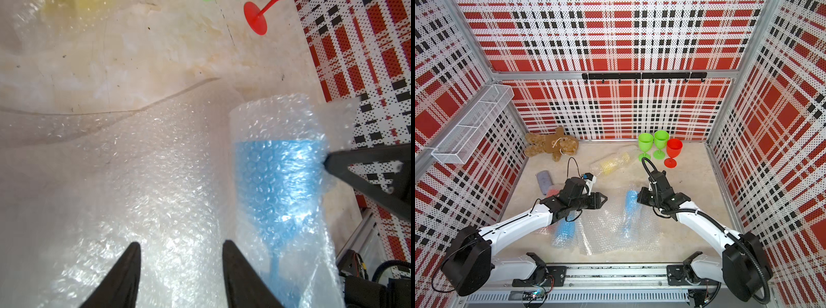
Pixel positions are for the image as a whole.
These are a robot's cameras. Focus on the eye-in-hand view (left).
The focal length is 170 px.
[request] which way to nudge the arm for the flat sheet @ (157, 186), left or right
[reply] Left.
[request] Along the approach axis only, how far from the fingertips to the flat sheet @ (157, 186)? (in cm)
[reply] Around 10.2 centimetres.
